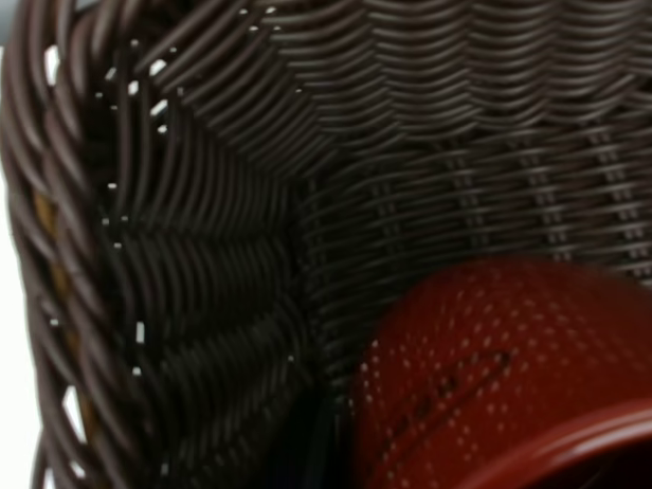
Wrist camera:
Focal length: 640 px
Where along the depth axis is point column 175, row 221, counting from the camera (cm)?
Its depth is about 13.8cm.
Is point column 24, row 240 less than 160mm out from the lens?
yep
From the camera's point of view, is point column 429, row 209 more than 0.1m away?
yep
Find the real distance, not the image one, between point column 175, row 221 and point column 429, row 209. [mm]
Straight line: 85mm.
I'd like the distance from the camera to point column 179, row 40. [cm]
The depth is 12.3cm.
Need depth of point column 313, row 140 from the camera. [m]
0.190m or so.
